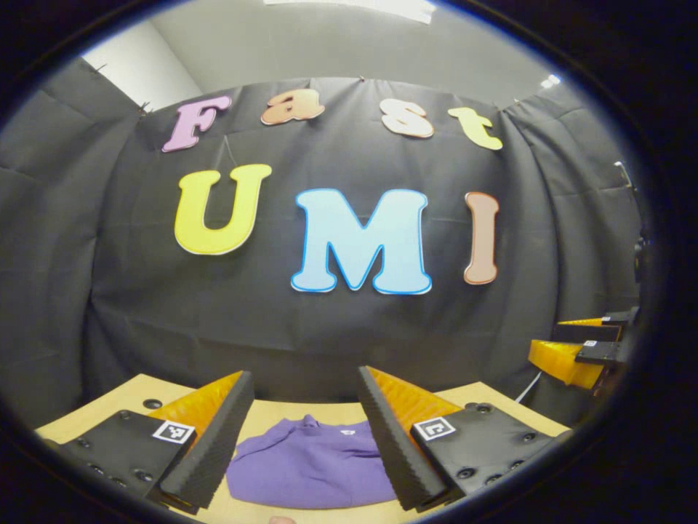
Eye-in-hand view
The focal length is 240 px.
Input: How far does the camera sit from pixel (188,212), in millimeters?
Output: ~637 mm
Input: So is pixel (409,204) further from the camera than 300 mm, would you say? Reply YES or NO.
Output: YES
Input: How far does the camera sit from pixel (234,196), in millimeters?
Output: ~662 mm
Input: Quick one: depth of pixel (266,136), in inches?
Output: ~27.9 in
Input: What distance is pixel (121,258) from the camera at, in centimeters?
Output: ~57.8 cm
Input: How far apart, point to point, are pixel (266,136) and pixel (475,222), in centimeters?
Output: ~81.3 cm
